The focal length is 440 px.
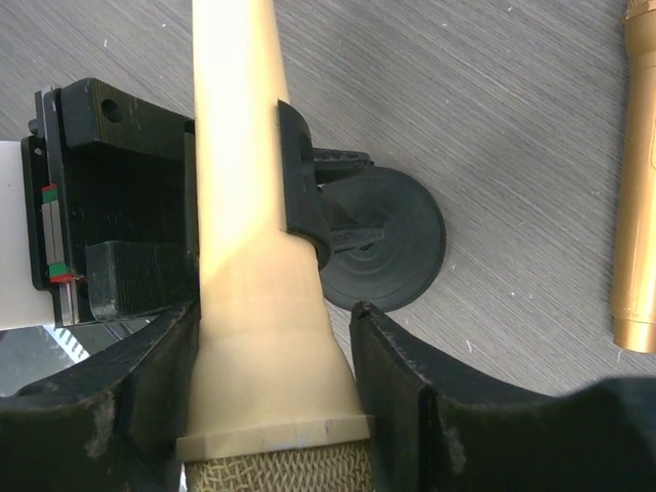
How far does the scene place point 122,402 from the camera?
7.3cm

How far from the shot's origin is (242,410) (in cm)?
9.2

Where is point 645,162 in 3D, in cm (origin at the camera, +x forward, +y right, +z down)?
(27.8, 18.5, -4.9)

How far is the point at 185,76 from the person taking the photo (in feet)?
1.278

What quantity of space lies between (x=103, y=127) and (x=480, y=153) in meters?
0.268

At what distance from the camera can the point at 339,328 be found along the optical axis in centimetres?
37.4

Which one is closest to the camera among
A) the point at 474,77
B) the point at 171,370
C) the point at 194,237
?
the point at 171,370

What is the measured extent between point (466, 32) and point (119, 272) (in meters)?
0.299

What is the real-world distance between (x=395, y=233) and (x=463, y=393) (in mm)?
272

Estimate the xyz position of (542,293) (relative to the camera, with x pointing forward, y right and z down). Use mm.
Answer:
(328, 151, 34)

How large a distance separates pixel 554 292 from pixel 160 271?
285 millimetres

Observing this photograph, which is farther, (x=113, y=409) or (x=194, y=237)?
(x=194, y=237)

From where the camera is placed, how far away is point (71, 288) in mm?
126

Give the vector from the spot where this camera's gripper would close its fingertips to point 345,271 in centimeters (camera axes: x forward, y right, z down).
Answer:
(20.3, 3.1, 0.0)

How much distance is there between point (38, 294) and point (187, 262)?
0.046 meters

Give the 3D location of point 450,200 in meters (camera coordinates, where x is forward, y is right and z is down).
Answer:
(0.339, 0.090, -0.034)

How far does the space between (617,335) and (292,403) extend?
0.285 metres

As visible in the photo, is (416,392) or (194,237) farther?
(194,237)

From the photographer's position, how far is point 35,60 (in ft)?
1.434

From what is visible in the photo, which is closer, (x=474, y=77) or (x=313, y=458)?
(x=313, y=458)

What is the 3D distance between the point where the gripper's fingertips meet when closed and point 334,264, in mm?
206

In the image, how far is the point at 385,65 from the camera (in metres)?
0.340

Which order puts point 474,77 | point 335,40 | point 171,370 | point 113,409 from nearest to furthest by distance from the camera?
point 113,409
point 171,370
point 474,77
point 335,40

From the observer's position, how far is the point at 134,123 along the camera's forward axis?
140 millimetres

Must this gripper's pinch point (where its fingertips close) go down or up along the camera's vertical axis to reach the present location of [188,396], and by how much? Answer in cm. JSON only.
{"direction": "down", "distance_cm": 2.2}

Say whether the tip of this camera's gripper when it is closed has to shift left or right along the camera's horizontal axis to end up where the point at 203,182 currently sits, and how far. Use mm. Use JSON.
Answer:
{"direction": "left", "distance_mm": 19}

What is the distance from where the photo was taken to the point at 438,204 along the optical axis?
341 mm
